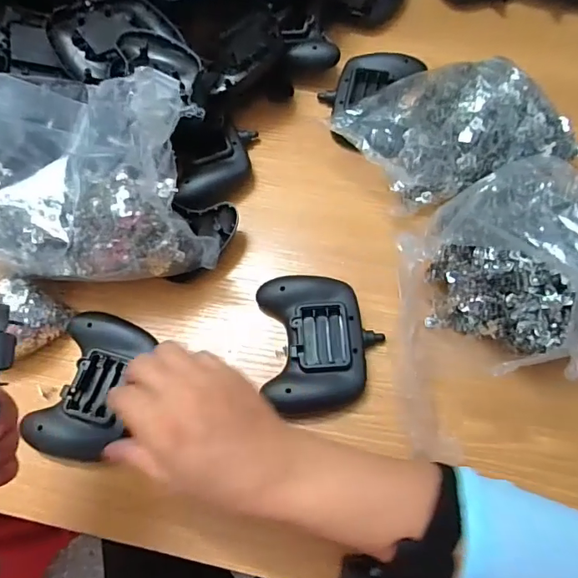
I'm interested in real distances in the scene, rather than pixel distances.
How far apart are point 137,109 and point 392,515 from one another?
0.298m

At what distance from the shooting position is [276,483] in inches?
10.61

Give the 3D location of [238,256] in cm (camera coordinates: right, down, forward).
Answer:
(-4.9, -3.2, 46.1)

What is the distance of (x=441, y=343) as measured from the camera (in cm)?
39.2

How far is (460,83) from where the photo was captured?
1.457 ft

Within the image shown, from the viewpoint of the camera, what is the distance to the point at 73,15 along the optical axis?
0.483 m

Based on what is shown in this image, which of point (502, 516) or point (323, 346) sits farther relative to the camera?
point (323, 346)

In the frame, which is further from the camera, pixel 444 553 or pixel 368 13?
pixel 368 13

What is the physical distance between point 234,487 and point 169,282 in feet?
0.789

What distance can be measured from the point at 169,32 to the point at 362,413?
438 millimetres

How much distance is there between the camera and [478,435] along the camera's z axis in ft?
1.229

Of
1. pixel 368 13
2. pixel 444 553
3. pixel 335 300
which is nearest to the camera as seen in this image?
pixel 444 553

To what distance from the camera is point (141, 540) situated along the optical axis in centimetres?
35.9

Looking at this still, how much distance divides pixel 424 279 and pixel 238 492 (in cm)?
23.9

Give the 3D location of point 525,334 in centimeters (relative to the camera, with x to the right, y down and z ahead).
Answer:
(18.5, 3.6, 36.3)

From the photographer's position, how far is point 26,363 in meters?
0.415

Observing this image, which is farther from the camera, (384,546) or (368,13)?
(368,13)

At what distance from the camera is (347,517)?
0.879 ft

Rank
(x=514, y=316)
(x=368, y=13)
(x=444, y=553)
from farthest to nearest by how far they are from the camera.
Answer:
(x=368, y=13) → (x=514, y=316) → (x=444, y=553)

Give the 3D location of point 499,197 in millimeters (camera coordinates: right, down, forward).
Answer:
(167, -72, 374)

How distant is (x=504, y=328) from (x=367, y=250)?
0.444 ft

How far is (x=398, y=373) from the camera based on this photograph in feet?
1.244

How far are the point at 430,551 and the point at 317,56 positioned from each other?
466 millimetres
